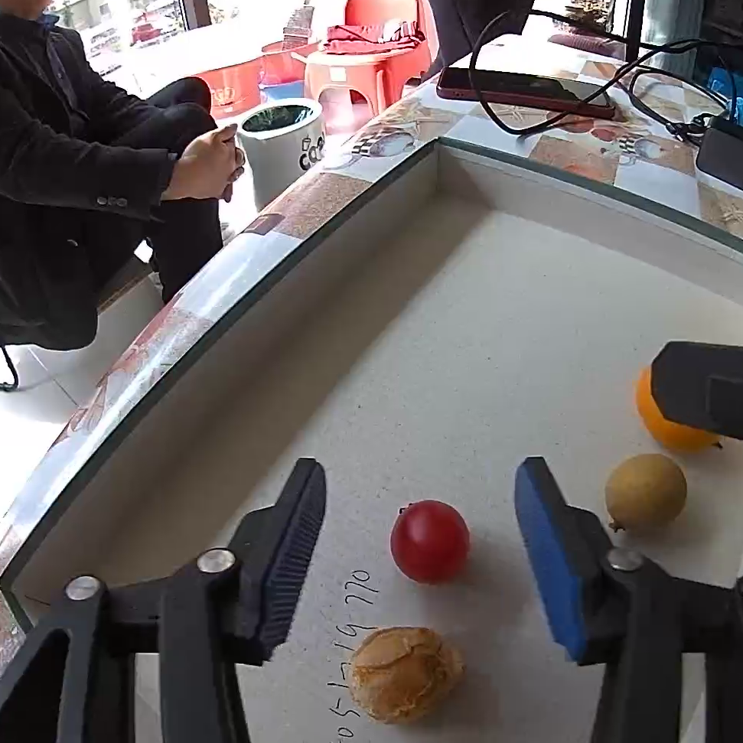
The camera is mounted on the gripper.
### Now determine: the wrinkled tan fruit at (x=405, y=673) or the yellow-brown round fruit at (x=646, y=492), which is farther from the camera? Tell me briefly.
The yellow-brown round fruit is the more distant one.

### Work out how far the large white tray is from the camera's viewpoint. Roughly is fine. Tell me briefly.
The depth is 20 cm.

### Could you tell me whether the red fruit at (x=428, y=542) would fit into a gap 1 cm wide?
Nope

